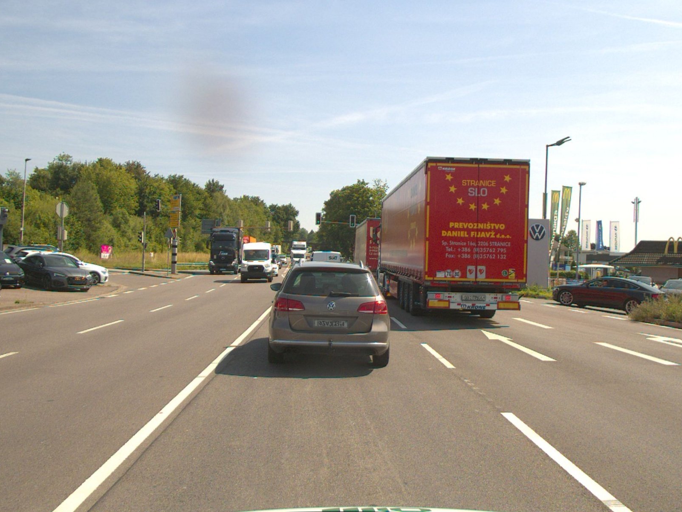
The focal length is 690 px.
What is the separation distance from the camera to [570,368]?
10.2 m

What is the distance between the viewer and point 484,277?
1684 centimetres

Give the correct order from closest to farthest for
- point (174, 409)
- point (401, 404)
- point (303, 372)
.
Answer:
point (174, 409) < point (401, 404) < point (303, 372)

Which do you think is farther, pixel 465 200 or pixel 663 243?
pixel 663 243

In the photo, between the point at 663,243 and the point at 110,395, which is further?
the point at 663,243

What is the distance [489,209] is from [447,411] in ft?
34.2

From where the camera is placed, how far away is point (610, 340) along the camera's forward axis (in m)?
14.2

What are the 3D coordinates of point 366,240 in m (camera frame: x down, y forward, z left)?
(-0.93, 42.31, -1.55)

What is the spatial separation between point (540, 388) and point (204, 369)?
440 cm

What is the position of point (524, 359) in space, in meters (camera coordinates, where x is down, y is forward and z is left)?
(1.58, 11.06, -2.94)

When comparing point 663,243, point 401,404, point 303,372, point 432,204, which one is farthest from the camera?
point 663,243

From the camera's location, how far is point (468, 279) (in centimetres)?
1682

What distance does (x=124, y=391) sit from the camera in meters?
7.82

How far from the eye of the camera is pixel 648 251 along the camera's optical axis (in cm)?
5185

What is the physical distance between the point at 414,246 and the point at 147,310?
8.34m

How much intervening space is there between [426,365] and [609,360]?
3.11m

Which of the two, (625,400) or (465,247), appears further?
(465,247)

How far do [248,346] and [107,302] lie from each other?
1512 centimetres

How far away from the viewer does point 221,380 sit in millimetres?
8460

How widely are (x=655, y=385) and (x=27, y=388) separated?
782cm

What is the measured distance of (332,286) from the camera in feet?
29.9

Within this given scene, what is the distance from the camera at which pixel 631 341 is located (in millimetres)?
14088

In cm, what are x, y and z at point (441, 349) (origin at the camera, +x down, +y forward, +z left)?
(156, 1207, -176)
